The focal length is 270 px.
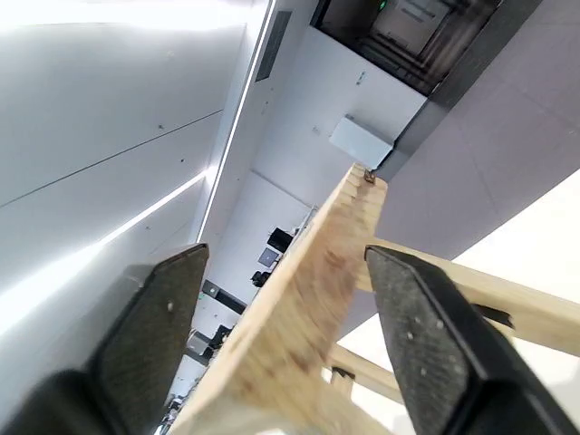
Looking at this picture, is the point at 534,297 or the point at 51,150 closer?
the point at 534,297

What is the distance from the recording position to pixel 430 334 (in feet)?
0.206

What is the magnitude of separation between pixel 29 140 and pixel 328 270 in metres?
2.388

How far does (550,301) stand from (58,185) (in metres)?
2.736

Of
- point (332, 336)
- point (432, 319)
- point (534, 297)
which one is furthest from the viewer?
point (534, 297)

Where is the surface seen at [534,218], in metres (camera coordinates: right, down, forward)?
(0.283, -0.016, 0.316)

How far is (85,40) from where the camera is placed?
65.92 inches

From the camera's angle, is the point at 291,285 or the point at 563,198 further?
the point at 563,198

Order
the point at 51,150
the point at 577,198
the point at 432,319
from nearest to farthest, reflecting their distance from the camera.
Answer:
the point at 432,319, the point at 577,198, the point at 51,150

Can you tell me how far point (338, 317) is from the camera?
3.64 inches

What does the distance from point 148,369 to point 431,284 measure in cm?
7.2

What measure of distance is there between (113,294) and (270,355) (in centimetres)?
4.4

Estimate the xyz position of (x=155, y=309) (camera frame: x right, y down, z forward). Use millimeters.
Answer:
(-33, 19, 69)

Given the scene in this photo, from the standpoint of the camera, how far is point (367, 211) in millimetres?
138

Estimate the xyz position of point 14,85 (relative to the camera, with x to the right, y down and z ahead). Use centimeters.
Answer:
(-151.0, -81.3, 147.5)

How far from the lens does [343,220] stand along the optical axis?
4.94 inches

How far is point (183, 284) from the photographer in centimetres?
8.3

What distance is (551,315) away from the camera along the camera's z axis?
0.420 feet

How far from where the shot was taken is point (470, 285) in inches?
4.97

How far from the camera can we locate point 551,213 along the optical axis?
0.297 metres

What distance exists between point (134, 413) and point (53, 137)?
246.1 cm

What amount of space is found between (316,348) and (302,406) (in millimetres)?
16

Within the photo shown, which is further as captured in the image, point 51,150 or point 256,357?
point 51,150
